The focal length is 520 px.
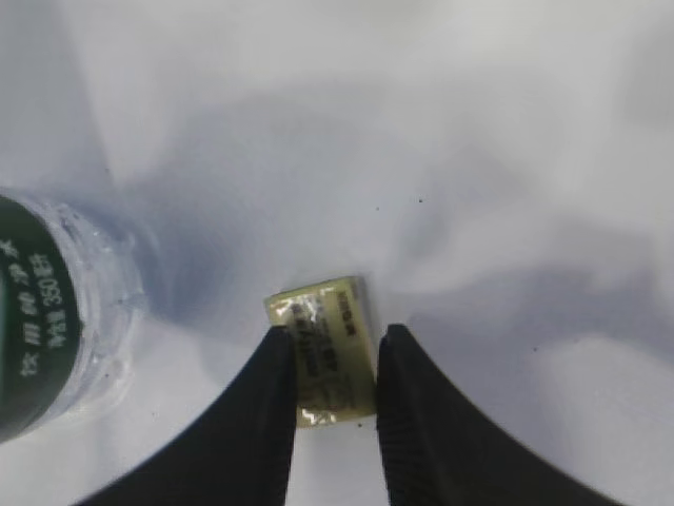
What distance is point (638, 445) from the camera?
0.404 ft

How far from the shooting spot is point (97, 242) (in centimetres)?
12.8

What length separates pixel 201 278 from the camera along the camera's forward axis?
0.14m

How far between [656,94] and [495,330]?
0.07 m

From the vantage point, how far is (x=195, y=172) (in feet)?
0.45

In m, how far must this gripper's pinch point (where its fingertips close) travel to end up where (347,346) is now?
0.004

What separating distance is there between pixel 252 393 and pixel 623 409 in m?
0.09

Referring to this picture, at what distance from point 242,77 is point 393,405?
9.0cm

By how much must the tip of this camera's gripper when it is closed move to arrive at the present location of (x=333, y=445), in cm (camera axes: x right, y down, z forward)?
(0.0, 2.9, 1.3)

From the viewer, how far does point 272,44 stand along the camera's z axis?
0.443 feet

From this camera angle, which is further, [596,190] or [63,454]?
[63,454]

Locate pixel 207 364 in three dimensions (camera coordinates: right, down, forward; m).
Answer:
(-0.035, 0.035, 0.138)

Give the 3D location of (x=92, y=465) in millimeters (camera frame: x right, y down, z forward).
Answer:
(-68, 64, 144)

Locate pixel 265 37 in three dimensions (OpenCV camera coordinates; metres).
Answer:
(-0.019, -0.051, 0.135)

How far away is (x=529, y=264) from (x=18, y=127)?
0.14m

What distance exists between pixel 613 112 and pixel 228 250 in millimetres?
101

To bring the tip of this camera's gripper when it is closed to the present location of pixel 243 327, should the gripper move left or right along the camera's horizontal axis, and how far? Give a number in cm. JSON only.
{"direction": "left", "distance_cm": 2.4}

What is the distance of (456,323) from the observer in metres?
0.13

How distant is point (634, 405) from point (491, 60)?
8.9cm

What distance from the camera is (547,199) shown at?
12.6cm

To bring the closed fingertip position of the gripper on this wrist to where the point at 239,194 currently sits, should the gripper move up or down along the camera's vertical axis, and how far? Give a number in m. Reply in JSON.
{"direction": "up", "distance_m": 0.036}

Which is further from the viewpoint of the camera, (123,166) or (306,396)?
(123,166)

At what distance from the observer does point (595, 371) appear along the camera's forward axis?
0.408 feet

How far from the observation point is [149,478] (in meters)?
0.07
